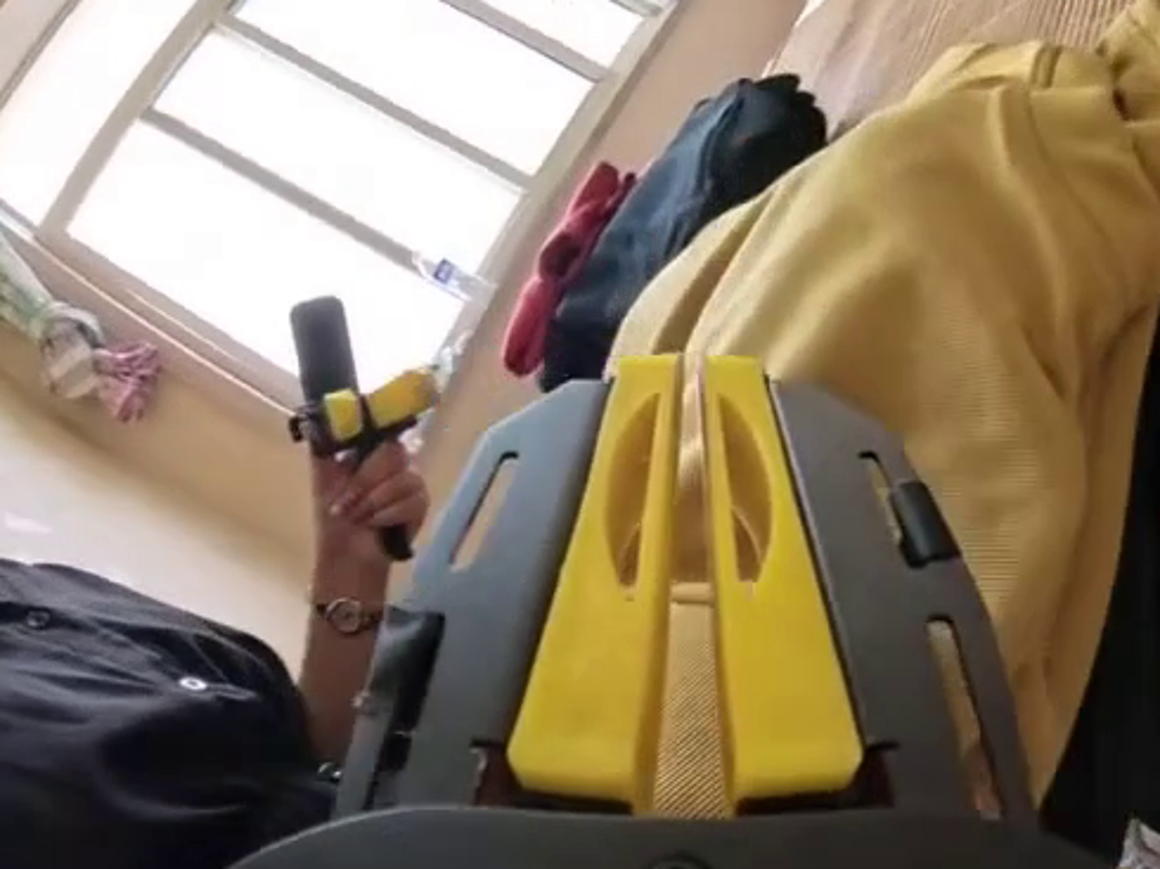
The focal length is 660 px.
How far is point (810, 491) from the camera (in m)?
0.089
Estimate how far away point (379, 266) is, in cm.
166.8
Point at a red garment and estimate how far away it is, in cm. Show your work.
Position in the image: (585, 216)
Edges: (507, 371), (613, 167)
Size in pixels = √((613 - 507)² + (371 - 167)²) = 230 px
Actual size ≈ 31.5 cm
Distance = focal length · actual size / size in pixels = 660 · 31.5 / 230 = 90.4 cm
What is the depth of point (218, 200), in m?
1.553
